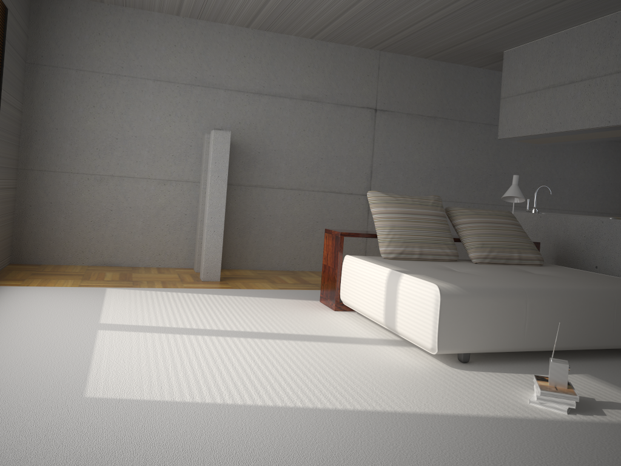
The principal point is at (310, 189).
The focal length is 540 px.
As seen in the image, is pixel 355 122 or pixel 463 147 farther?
pixel 463 147

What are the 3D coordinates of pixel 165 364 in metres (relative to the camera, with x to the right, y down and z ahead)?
(-0.83, 1.00, 3.07)

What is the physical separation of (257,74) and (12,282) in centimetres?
375

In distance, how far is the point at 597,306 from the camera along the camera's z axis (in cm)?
377

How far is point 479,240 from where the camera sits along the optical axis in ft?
16.2

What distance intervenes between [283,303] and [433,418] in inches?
103

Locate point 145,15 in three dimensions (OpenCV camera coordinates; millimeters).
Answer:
(-2025, -2139, 6569)

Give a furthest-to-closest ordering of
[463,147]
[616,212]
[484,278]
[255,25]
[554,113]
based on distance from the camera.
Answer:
[616,212] > [463,147] > [255,25] > [554,113] > [484,278]

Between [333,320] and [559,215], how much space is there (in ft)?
10.4

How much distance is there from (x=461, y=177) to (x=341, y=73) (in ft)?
7.96

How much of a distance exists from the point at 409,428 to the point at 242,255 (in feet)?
15.6

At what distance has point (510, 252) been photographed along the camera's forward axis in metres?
4.95

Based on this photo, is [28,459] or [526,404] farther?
[526,404]

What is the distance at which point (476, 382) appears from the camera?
3.16 metres

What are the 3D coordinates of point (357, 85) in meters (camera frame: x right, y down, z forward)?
(0.66, -1.46, 7.49)

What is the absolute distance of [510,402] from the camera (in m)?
2.87

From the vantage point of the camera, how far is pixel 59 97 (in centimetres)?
627

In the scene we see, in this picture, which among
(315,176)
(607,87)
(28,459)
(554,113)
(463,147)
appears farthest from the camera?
(463,147)

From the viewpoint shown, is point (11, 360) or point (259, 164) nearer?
point (11, 360)

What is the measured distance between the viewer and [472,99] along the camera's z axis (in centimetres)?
810

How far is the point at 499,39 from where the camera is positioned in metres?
6.68

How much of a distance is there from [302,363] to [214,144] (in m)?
3.23

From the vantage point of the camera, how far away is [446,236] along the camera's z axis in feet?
16.1
